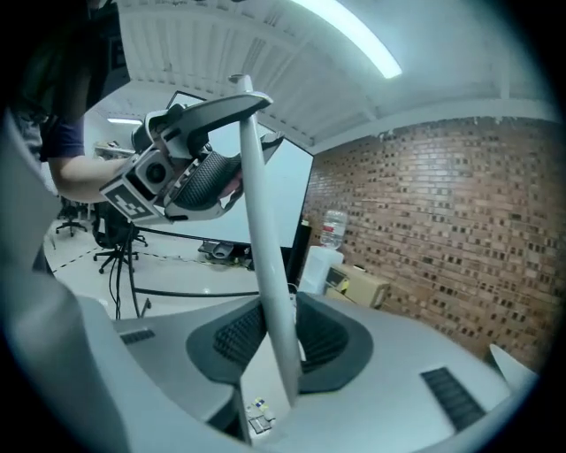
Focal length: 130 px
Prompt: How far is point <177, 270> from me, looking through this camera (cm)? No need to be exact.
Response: About 156 cm.

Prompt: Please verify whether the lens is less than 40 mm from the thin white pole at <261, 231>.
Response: No.

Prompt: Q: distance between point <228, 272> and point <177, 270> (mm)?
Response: About 767 mm.

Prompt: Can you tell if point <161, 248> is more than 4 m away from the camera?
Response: No.

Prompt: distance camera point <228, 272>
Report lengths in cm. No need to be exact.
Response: About 195 cm.

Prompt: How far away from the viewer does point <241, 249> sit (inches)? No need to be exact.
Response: About 98 in.

